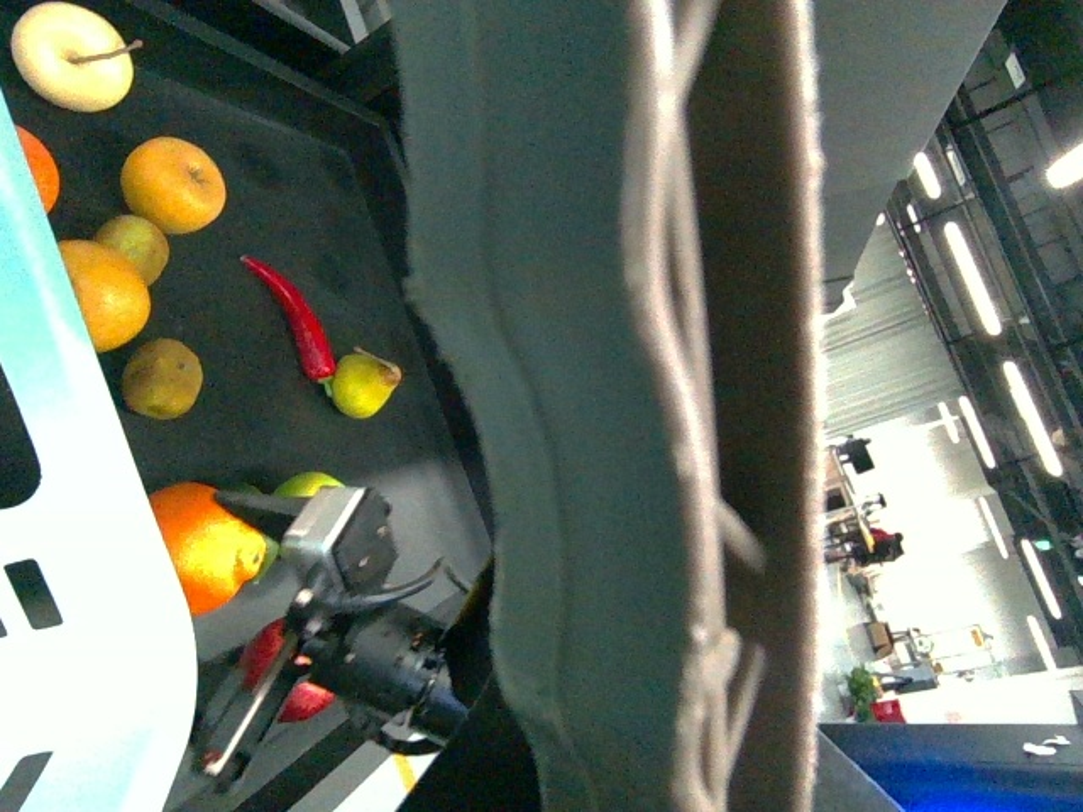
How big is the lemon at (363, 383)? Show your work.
Actual size ≈ 7.1 cm
Edges: (348, 415), (376, 357)
Size in pixels = √((376 - 348)² + (415 - 357)²) = 64 px
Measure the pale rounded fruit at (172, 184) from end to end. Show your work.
Actual size ≈ 8.1 cm
Edges: (142, 215), (206, 152)
Size in pixels = √((206 - 142)² + (215 - 152)²) = 90 px
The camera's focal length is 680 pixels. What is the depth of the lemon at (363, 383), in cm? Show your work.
Depth = focal length × actual size / size in pixels = 680 × 7.1 / 64 = 75.4 cm
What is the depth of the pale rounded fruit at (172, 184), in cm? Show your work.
Depth = focal length × actual size / size in pixels = 680 × 8.1 / 90 = 61.2 cm
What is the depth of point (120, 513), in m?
0.20
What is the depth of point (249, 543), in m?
0.47
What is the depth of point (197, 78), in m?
0.70
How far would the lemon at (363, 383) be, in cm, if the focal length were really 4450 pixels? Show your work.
Depth = focal length × actual size / size in pixels = 4450 × 7.1 / 64 = 493.7 cm
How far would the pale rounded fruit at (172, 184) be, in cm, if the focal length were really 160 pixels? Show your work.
Depth = focal length × actual size / size in pixels = 160 × 8.1 / 90 = 14.4 cm
